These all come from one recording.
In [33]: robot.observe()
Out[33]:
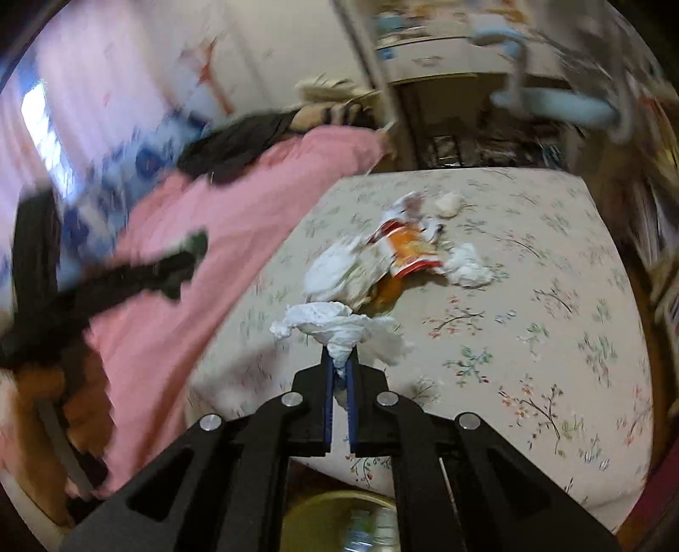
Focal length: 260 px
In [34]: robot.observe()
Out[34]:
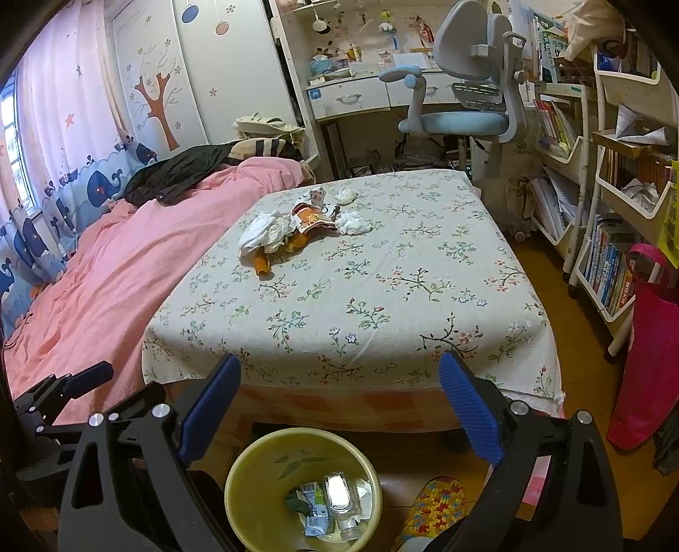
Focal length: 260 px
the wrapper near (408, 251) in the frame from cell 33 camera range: 280 millimeters
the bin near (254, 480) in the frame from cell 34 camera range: 317 millimeters
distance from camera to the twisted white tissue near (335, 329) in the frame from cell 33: 124 millimeters
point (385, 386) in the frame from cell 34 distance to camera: 247 millimeters
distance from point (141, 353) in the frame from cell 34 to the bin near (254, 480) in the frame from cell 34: 264 millimeters
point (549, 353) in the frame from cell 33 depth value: 162 millimeters
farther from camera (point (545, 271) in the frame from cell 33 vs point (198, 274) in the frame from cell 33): point (198, 274) in the frame from cell 33
